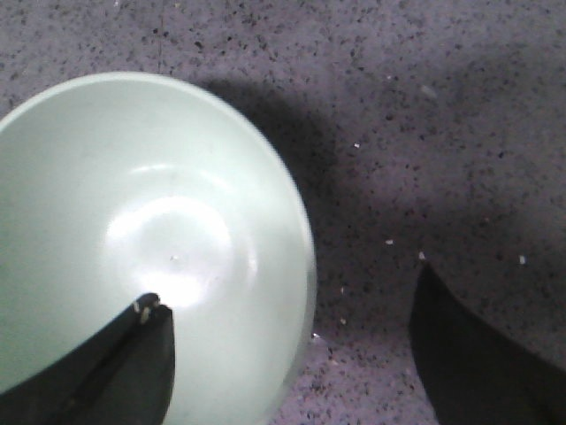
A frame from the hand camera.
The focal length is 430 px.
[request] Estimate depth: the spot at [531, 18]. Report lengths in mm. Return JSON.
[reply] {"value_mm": 179}
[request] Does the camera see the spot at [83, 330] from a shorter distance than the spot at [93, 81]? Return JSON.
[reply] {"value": false}
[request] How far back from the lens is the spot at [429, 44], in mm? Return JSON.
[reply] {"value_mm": 184}
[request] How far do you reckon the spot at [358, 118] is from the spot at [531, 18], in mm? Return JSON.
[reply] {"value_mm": 80}
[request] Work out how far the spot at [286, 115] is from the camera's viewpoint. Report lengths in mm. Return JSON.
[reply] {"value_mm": 191}
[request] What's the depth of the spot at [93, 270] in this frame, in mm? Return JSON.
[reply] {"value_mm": 198}
